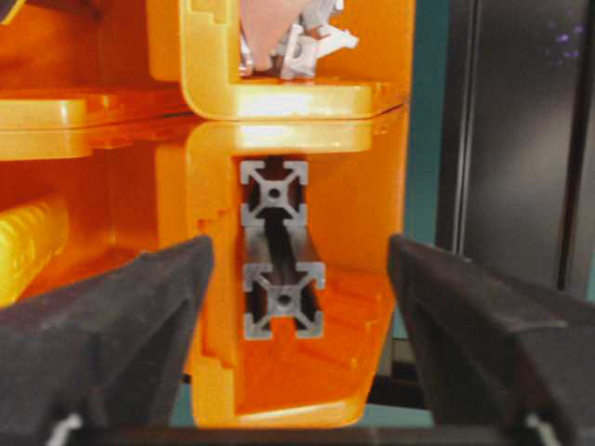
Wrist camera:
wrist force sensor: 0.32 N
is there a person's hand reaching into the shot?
No, there's no hand in view.
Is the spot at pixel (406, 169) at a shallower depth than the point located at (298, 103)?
No.
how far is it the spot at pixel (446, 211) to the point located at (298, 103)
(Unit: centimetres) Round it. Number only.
17
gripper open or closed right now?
Open
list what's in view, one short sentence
Orange plastic bins, metal extrusion profile pieces, other small light-coloured parts, dark metal panels on the right, and two dark blurry gripper fingers.
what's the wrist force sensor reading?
0.32 N
